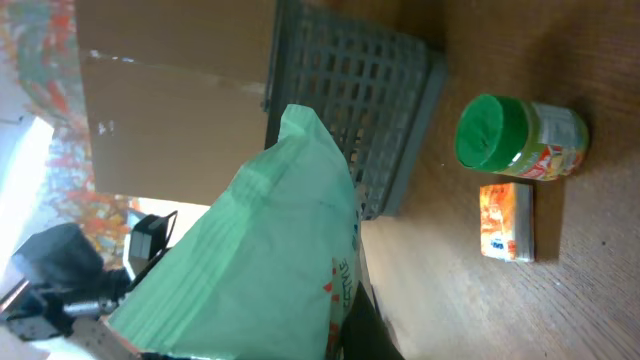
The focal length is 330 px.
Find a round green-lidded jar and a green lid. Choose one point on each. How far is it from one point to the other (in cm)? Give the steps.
Round green-lidded jar: at (521, 138), depth ≈ 25.5 cm
Green lid: at (492, 134), depth ≈ 26.6 cm
Difference in the image plane ≈ 1.8 cm
Depth difference = 26.6 - 25.5 = 1.1 cm
Total distance = √(difference in the image plane² + depth difference²) = √(1.8² + 1.1²) = 2.1 cm
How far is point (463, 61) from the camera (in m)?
0.475
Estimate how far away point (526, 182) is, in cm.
32.7
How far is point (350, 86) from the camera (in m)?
0.503
